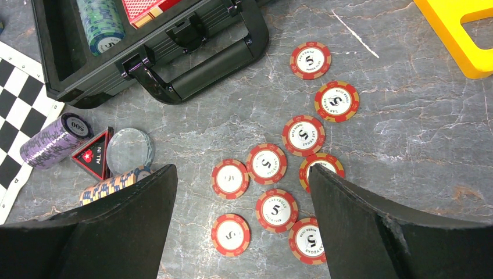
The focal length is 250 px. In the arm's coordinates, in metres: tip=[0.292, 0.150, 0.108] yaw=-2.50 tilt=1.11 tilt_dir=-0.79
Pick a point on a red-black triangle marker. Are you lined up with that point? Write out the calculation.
Red-black triangle marker: pixel (89, 155)
Spot straight below the gripper: (271, 177)
Offset right in the picture ~ -0.221 m
Offset up in the picture ~ 0.030 m
Picture right, in the arm's axes = (cos(yaw), sin(yaw)) = (cos(-2.50), sin(-2.50)) = (-0.801, -0.598)
Picture up, in the arm's axes = (-sin(yaw), cos(yaw)) = (0.598, -0.801)
Move = offset right * picture right + offset up * picture up = -0.221 * (-0.801, -0.598) + 0.030 * (0.598, -0.801) = (0.195, 0.108) m
New position = tip + move = (0.292, 0.150) + (0.195, 0.108) = (0.487, 0.258) m
Distance to move = sqrt(0.195**2 + 0.108**2) = 0.223 m
Lined up (within 0.02 m)? 0.223 >= 0.02, so no
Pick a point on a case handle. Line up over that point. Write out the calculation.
Case handle: pixel (243, 52)
Spot straight below the gripper: (271, 177)
Offset right in the picture ~ -0.021 m
Offset up in the picture ~ 0.123 m
Picture right, in the arm's axes = (cos(yaw), sin(yaw)) = (cos(-2.50), sin(-2.50)) = (-0.801, -0.598)
Picture up, in the arm's axes = (-sin(yaw), cos(yaw)) = (0.598, -0.801)
Move = offset right * picture right + offset up * picture up = -0.021 * (-0.801, -0.598) + 0.123 * (0.598, -0.801) = (0.090, -0.086) m
New position = tip + move = (0.292, 0.150) + (0.090, -0.086) = (0.382, 0.064) m
Distance to move = sqrt(0.090**2 + (-0.086)**2) = 0.124 m
Lined up before moving (within 0.02 m)? 0.124 >= 0.02, so no
